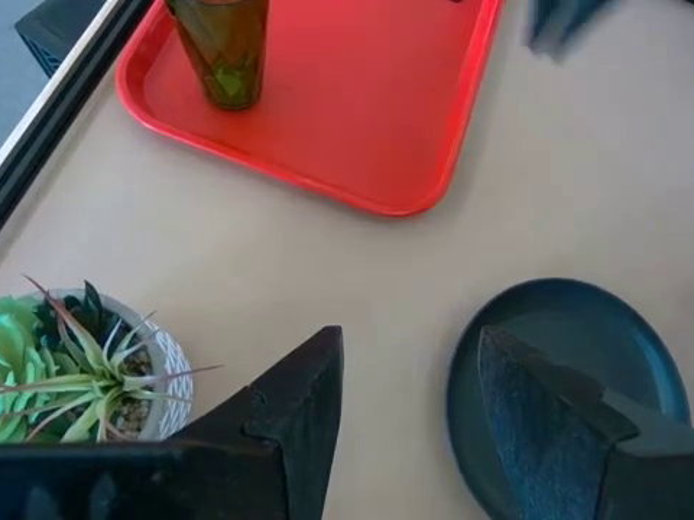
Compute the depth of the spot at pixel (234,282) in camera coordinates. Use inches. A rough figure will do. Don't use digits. Eighteen inches.
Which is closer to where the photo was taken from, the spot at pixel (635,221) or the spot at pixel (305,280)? The spot at pixel (305,280).
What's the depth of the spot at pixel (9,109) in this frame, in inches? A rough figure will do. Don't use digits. Fifty-four inches.
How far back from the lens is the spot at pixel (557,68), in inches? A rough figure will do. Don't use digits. Twenty-three inches.
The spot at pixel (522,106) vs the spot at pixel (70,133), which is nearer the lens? The spot at pixel (70,133).
